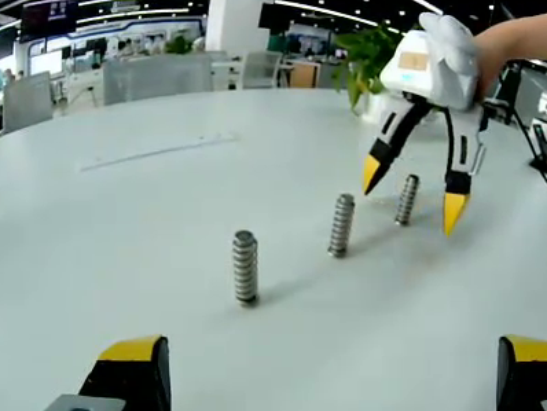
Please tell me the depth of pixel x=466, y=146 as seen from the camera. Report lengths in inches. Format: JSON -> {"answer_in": 8.6}
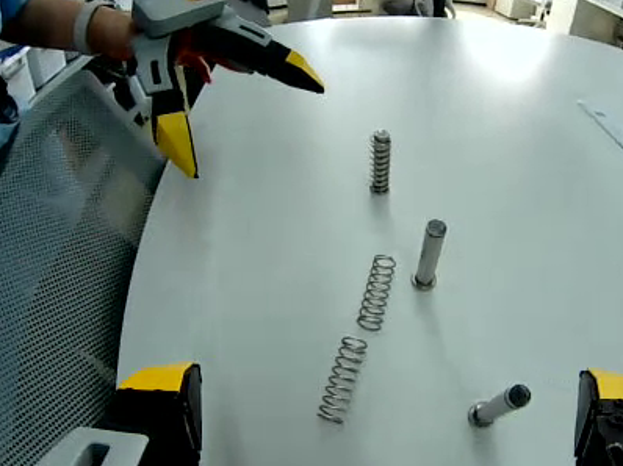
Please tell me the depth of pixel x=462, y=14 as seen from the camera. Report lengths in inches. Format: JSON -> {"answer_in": 118.8}
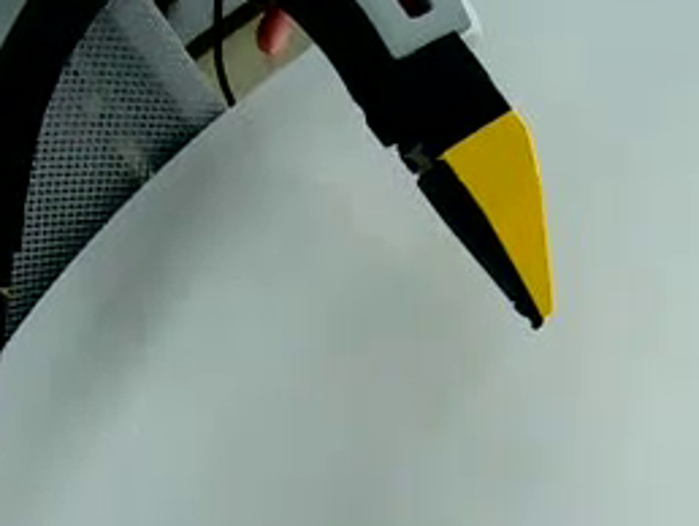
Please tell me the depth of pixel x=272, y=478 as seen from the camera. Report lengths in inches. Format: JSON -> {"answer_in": 6.9}
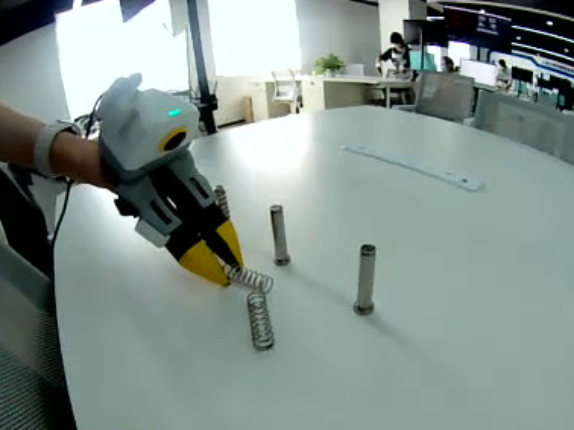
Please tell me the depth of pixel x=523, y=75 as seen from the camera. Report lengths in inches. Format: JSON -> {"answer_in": 127.5}
